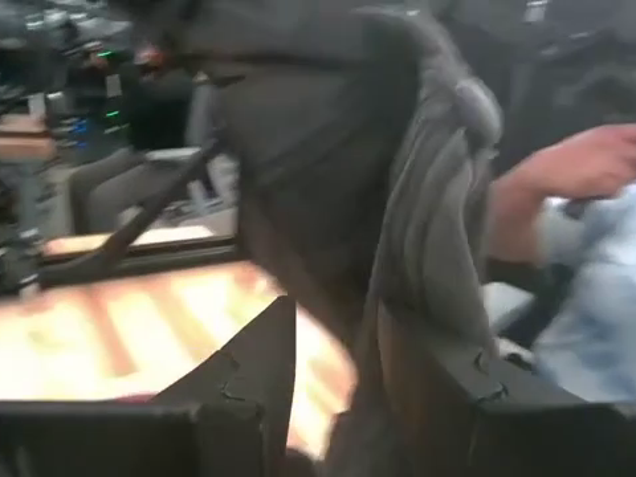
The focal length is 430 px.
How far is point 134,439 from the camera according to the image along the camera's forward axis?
3.5cm

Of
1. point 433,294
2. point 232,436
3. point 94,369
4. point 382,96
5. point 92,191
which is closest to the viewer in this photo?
point 232,436

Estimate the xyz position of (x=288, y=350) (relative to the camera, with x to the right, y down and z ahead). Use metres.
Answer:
(-0.006, 0.022, 0.082)

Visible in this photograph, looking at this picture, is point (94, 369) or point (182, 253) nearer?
point (94, 369)

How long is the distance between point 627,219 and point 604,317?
6.02 inches

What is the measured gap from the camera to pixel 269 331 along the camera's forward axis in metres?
0.08

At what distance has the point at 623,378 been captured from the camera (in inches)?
24.68

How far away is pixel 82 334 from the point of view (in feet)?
1.48

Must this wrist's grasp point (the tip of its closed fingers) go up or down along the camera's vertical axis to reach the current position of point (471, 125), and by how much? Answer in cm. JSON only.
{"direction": "up", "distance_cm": 4.6}

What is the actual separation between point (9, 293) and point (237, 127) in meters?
0.50

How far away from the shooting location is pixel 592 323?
67.1 cm

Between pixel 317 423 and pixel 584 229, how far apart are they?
0.56 meters

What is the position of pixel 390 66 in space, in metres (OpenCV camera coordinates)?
(0.022, -0.052, 0.130)

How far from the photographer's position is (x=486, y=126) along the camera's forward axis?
0.10 metres

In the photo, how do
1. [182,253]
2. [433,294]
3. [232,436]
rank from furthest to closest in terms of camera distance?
[182,253] > [433,294] > [232,436]

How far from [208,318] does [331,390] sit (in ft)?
0.60

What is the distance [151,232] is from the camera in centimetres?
71.6

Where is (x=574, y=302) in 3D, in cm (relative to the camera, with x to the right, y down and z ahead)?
(42.1, 10.6, 71.6)

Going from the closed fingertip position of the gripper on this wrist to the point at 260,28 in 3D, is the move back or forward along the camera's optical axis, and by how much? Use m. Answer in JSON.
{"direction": "forward", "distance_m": 0.032}

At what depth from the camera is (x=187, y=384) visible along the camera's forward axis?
0.06 metres

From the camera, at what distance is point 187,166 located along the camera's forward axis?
1.961 ft

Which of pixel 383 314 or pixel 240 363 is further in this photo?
pixel 383 314

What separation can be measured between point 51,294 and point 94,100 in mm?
2251

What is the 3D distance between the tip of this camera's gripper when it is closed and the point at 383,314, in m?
0.01

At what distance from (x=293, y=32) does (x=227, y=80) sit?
3.0cm

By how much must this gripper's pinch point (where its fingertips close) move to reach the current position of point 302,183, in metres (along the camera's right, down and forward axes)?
(-0.011, -0.038, 0.033)

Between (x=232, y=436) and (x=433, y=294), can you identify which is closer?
(x=232, y=436)
